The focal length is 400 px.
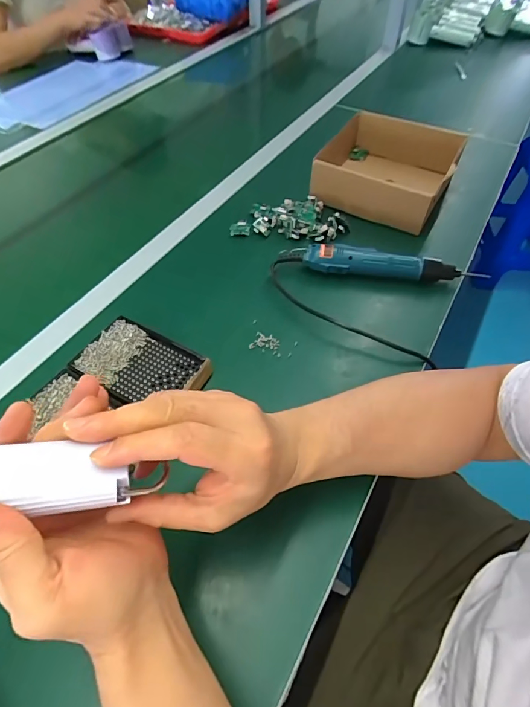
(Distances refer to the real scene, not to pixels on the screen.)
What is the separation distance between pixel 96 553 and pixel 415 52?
138.5cm

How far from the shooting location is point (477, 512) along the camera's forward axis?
49.6 centimetres

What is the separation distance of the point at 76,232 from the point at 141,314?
0.42 metres

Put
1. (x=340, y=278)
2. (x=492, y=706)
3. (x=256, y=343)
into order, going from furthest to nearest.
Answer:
(x=340, y=278) → (x=256, y=343) → (x=492, y=706)

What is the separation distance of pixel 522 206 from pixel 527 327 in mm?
515

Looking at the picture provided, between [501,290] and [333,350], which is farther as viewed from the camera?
[501,290]

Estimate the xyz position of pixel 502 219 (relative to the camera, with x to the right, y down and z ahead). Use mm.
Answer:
(827, -466, 1376)

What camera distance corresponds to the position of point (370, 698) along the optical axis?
387mm

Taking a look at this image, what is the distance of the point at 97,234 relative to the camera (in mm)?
826

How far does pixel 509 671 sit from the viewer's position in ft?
0.98

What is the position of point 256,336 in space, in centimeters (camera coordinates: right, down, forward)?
(-1.0, -2.1, 49.7)

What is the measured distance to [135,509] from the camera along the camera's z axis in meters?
0.24

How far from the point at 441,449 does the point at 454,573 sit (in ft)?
0.62

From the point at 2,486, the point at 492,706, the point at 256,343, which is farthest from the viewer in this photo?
the point at 256,343

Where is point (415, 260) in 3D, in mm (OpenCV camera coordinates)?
(203, -125, 532)

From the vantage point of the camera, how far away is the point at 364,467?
1.127 feet

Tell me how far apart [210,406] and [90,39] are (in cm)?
133.4

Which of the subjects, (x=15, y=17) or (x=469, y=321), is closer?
(x=15, y=17)

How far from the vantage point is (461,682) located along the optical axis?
14.16 inches

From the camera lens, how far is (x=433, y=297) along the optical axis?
56.3 cm

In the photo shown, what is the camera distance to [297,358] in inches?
18.96

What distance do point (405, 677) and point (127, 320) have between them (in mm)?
483

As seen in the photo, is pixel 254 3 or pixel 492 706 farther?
pixel 254 3
